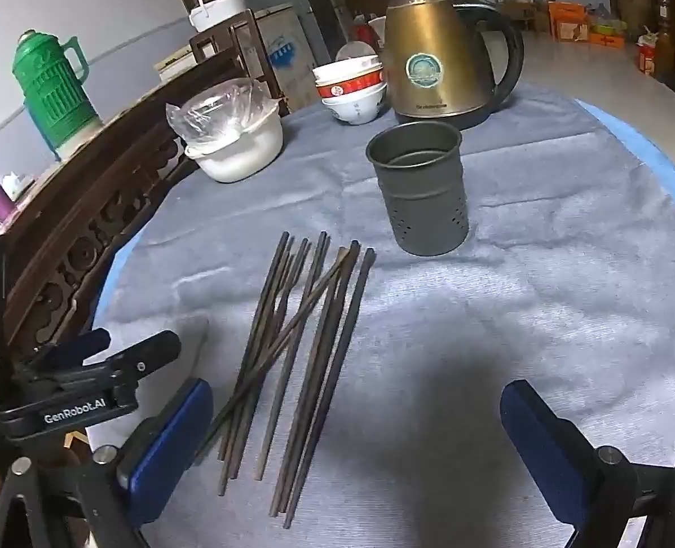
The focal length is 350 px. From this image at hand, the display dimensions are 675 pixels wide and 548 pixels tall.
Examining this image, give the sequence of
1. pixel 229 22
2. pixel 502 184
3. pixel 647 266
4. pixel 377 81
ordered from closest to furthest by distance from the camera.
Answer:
pixel 647 266 < pixel 502 184 < pixel 377 81 < pixel 229 22

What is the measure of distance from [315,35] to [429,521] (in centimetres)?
301.8

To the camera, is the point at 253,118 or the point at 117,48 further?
the point at 117,48

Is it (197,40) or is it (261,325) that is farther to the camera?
(197,40)

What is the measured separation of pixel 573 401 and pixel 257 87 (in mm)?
599

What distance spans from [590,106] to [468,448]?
559mm

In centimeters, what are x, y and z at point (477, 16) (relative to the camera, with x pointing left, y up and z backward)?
(-18.6, 35.5, -34.8)

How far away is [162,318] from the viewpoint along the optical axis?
37.9cm

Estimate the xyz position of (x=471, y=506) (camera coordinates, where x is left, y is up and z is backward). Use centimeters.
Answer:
(-8.1, -14.3, -16.6)

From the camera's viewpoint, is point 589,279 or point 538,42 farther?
point 538,42

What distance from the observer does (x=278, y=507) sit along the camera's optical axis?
0.203 meters

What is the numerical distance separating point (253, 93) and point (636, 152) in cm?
57.4

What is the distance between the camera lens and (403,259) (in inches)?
12.63

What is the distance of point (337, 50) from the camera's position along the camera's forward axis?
8.772 ft

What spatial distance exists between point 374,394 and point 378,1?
15.354 feet

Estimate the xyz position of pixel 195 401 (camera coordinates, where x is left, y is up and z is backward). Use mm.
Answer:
(44, -39, -95)

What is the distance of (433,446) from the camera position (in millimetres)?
202

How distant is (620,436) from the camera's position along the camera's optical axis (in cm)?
15.0

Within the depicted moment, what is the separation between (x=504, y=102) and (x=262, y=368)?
0.538 metres

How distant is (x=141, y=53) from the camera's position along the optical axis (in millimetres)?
1497

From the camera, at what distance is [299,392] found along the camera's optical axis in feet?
0.864

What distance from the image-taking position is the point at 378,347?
266 millimetres

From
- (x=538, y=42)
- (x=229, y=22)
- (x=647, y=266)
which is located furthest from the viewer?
(x=538, y=42)
